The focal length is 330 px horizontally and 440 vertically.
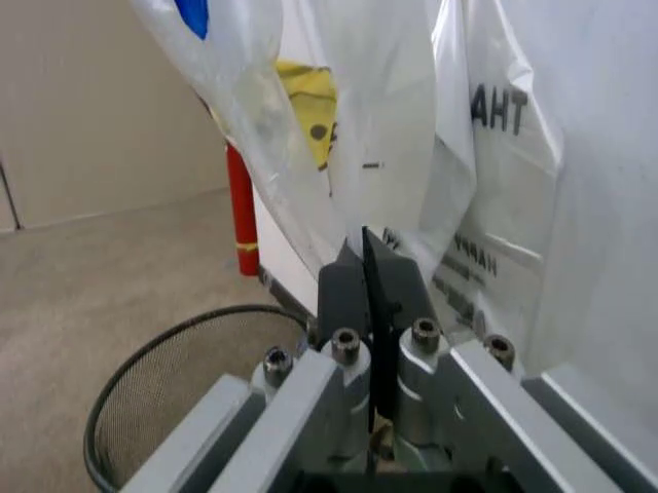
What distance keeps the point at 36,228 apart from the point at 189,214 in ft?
2.865

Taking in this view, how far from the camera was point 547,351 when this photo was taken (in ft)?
1.198

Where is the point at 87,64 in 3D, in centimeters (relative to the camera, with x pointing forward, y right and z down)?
(186.3, -133.9, -78.8)

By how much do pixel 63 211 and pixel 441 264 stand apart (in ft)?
7.509

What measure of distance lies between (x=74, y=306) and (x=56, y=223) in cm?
115.0

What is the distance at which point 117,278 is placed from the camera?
1276 mm

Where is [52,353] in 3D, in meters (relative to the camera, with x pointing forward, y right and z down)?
(0.910, -0.750, 0.215)

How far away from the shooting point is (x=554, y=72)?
0.320 metres

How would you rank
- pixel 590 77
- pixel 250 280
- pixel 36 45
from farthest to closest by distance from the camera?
pixel 36 45 → pixel 250 280 → pixel 590 77

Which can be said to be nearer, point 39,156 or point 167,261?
point 167,261

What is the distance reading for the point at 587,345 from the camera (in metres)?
0.333

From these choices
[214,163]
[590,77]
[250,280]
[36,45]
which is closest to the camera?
[590,77]

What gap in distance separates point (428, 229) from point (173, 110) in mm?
2125

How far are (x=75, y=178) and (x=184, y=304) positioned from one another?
1.421 metres

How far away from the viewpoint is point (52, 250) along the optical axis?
1.583 metres

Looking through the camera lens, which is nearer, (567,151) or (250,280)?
(567,151)

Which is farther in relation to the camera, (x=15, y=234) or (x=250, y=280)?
(x=15, y=234)

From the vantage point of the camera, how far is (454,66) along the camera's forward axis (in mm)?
380

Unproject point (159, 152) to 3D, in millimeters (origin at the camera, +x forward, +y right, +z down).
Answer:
(2146, -1067, -473)

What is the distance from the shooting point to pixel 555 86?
32.1 cm

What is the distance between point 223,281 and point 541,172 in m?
1.053

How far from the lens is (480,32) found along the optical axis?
36.3 cm

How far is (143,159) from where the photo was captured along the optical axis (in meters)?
2.111
